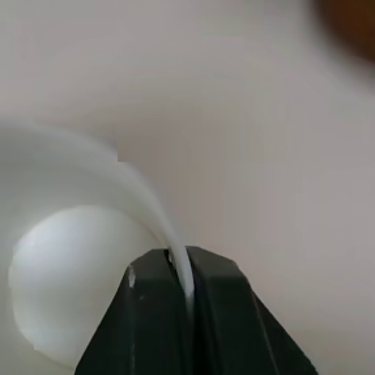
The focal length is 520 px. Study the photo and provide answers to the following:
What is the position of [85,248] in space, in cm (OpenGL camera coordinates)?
(-2.6, -1.6, -13.0)

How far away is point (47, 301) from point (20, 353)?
0.02 metres

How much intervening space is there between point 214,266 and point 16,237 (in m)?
0.07

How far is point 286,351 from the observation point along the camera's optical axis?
6.7cm

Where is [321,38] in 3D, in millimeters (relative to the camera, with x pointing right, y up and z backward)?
(59, 67, -247)

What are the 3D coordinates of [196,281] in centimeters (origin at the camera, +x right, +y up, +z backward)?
(0.1, -1.4, -7.8)

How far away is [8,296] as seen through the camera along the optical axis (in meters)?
0.13

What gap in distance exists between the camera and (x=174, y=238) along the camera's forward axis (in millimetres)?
87

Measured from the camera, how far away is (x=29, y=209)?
0.12 meters

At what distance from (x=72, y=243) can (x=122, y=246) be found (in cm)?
1.4

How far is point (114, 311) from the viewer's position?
7.1 cm

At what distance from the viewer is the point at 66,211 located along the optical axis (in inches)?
5.09

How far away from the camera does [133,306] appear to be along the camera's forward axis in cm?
7.0

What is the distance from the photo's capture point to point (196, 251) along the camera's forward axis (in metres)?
0.09

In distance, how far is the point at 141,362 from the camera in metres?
0.06

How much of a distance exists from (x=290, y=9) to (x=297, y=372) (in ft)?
0.73
